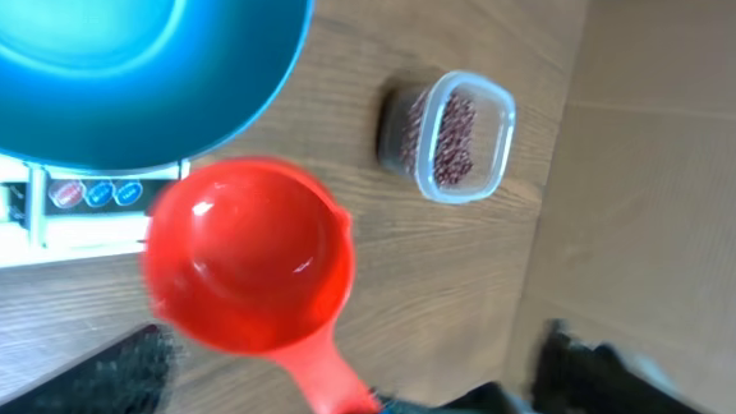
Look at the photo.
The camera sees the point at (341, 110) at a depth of 37 cm.
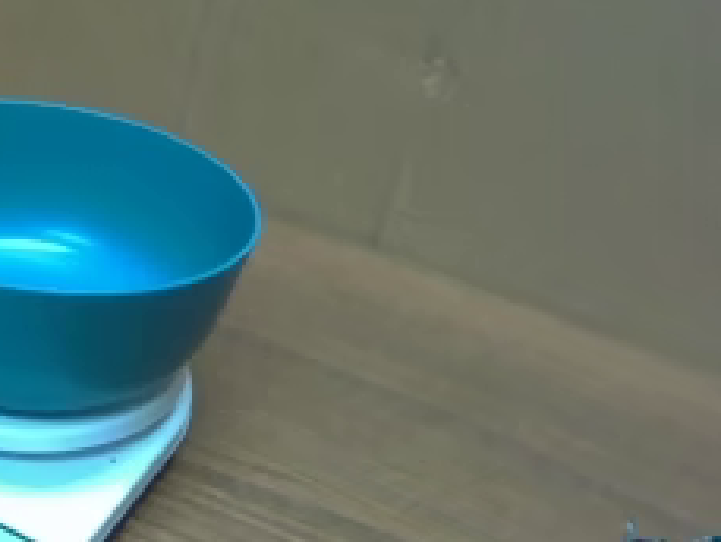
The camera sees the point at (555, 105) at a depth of 61 cm.
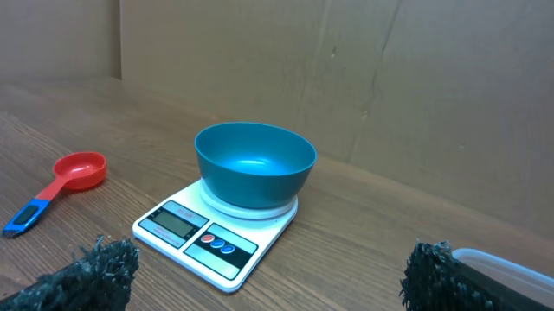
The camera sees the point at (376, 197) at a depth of 52 cm.
